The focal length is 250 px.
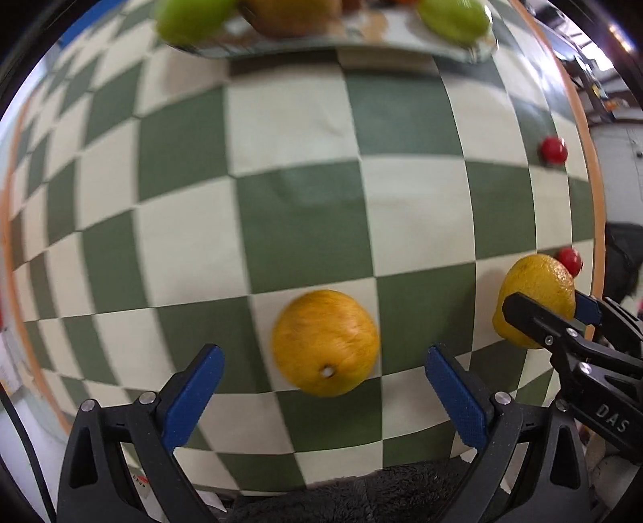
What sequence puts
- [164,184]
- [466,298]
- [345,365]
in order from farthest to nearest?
[466,298] → [164,184] → [345,365]

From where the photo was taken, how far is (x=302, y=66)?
0.408 feet

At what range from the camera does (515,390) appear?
0.183m

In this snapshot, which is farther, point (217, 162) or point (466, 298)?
point (466, 298)

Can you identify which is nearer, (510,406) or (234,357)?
(510,406)

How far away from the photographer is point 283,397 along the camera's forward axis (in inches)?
6.42

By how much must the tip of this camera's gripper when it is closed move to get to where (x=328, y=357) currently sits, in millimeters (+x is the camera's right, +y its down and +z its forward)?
(2, 4, -21)

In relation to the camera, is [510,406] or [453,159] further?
[453,159]

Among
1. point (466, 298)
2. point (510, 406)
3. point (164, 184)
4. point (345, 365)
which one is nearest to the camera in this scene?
point (510, 406)

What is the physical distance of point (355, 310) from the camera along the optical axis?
0.404ft

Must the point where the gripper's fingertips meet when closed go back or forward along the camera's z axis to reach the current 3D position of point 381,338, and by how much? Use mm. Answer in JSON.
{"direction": "forward", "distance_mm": 29}

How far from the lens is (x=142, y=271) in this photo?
0.141 m

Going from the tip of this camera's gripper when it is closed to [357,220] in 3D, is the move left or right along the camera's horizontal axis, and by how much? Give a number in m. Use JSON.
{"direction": "right", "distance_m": 0.021}

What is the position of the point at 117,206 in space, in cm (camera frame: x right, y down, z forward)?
(-15.4, -5.0, 13.2)

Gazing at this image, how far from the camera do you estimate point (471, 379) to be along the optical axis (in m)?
0.075

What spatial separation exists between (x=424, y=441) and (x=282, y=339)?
18.7cm

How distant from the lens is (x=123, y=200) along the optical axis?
13.2 centimetres

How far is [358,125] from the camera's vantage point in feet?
0.442

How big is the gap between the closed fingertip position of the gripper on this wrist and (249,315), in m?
0.052

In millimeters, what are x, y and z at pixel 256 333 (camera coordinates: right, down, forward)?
(-43, 39, 153)

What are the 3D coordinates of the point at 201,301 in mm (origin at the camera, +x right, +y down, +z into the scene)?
(-80, 19, 148)

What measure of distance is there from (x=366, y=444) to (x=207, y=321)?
0.548 feet

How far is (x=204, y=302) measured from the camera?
148mm

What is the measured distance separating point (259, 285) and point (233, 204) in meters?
0.052

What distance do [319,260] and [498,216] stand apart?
0.140m

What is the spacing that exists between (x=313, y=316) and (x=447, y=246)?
0.103 metres

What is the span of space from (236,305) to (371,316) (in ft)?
0.286
